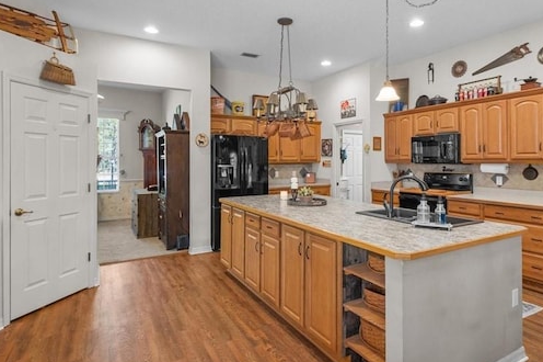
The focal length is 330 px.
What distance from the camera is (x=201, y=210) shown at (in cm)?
518

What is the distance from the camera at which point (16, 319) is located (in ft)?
10.2

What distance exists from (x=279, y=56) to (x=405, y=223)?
12.8 feet

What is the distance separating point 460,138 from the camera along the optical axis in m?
4.44

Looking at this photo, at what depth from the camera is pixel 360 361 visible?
220cm

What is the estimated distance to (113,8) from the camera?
12.2ft

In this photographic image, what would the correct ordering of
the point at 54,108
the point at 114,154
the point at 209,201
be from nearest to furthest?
the point at 54,108, the point at 209,201, the point at 114,154

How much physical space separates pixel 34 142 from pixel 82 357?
1928mm

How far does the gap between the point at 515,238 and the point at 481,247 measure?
0.39 m

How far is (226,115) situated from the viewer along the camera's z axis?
5.66m

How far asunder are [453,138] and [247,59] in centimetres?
345

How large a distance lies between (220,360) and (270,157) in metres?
4.24

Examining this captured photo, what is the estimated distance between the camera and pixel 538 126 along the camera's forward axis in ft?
11.7

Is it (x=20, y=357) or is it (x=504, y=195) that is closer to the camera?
(x=20, y=357)

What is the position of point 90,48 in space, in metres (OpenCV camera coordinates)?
(-2.31, -1.70, 4.39)

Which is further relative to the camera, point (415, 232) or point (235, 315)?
point (235, 315)

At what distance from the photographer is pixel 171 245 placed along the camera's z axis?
5.33 metres

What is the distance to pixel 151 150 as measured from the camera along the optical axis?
7.78 meters

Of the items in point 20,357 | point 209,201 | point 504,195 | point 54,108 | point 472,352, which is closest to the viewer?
point 472,352

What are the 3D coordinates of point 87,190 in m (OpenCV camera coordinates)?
(-1.96, 0.09, 3.71)

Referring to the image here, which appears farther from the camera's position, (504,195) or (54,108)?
(504,195)

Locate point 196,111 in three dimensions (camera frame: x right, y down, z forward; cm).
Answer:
(-111, -105, 507)

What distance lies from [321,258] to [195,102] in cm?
357
